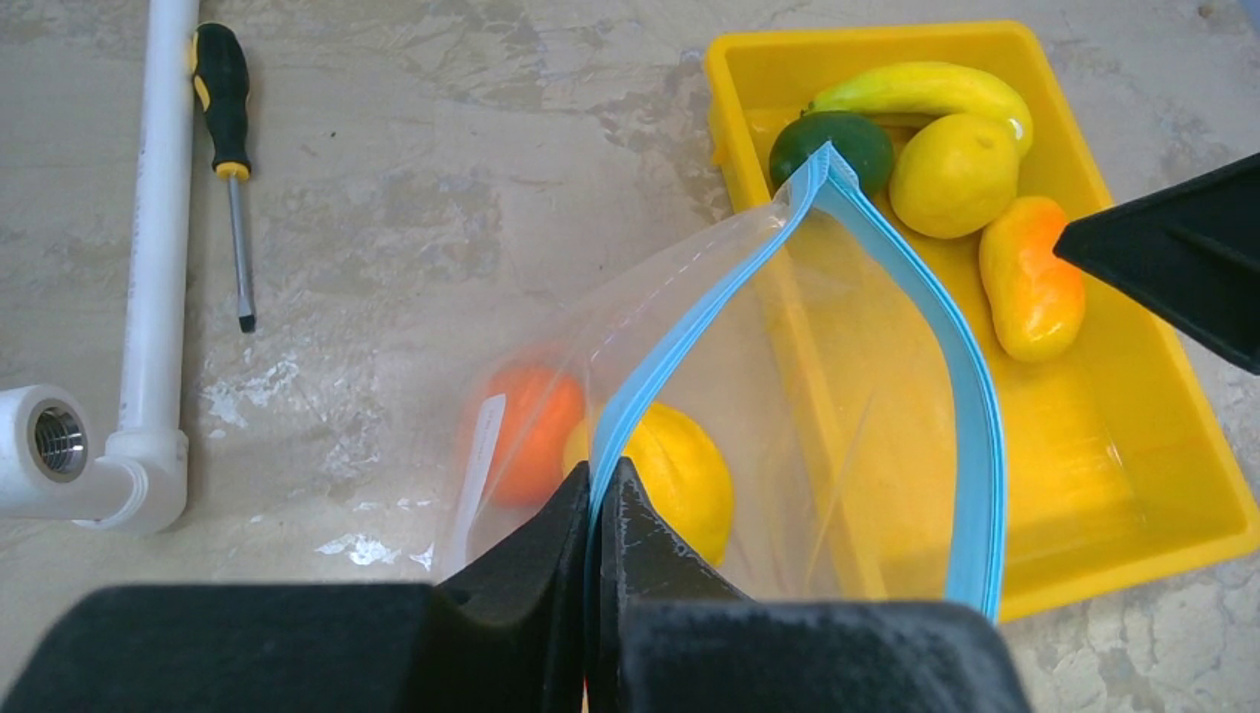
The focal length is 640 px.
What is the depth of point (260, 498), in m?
0.340
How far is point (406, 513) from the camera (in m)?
0.349
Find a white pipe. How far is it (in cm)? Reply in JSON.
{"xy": [119, 490], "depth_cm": 27.8}
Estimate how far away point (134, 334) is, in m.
0.329
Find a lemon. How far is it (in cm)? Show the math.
Position in the image: (956, 171)
Edges: (953, 115), (953, 236)
Apparent size = 236 − 115 = 121 px
Physical size ≈ 7.7 cm
Depth = focal length × physical size ÷ apparent size = 640 × 7.7 ÷ 121 = 40.7 cm
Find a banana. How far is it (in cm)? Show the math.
Position in the image: (907, 88)
Edges: (846, 81), (1030, 118)
Apparent size = √((1030 − 846)² + (118 − 81)²) = 188 px
Physical size ≈ 12.7 cm
Depth = focal length × physical size ÷ apparent size = 640 × 12.7 ÷ 188 = 43.2 cm
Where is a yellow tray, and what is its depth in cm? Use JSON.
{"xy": [1131, 511], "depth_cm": 41.2}
